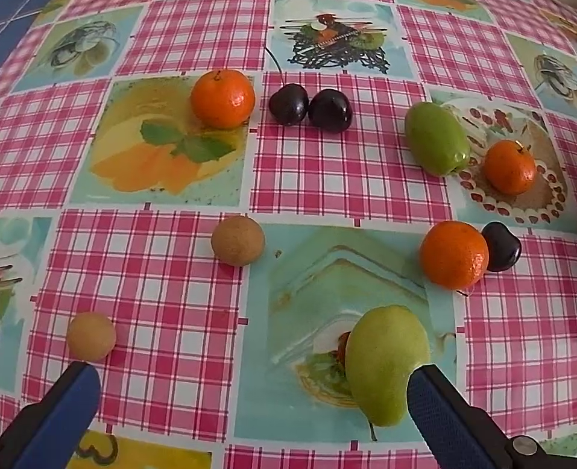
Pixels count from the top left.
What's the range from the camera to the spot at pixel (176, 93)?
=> 9.8 inches
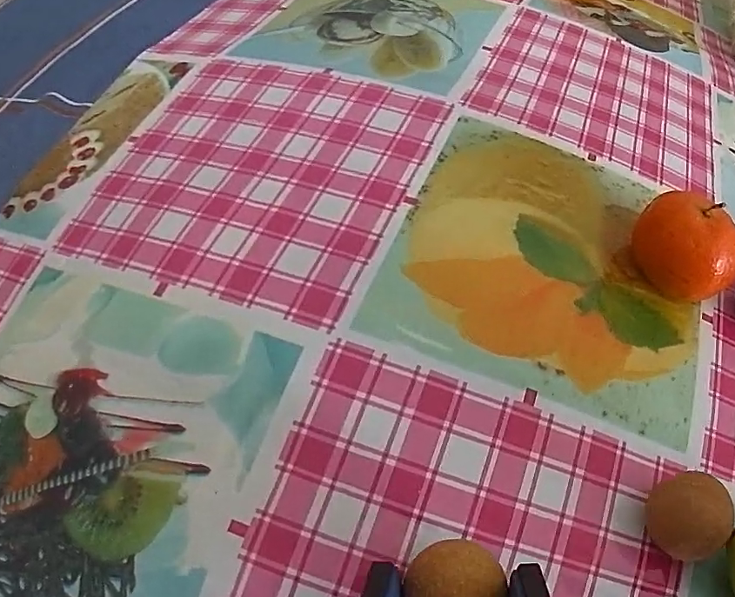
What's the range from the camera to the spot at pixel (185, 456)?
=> 5.5 inches
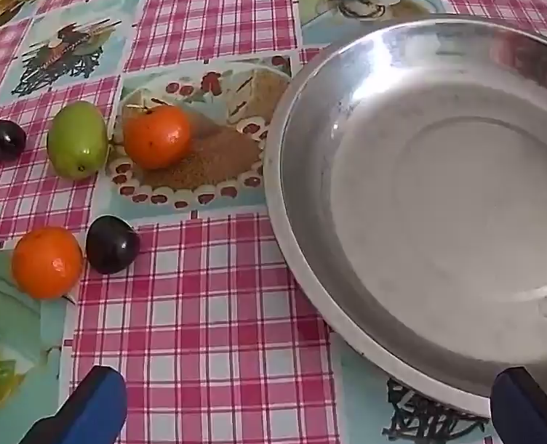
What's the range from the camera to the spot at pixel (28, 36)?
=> 13.4 inches
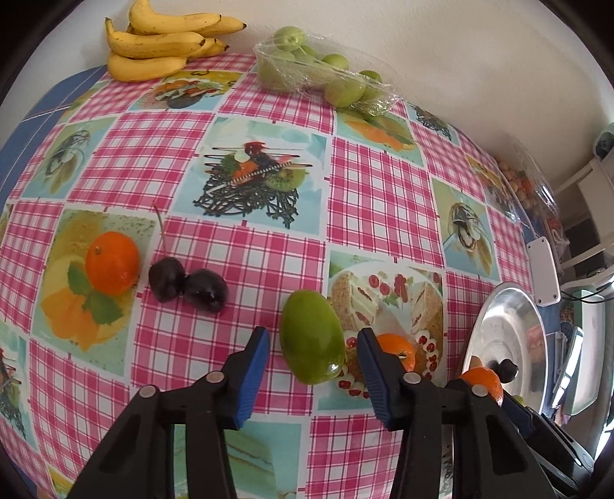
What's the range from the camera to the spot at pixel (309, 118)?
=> 8.4 inches
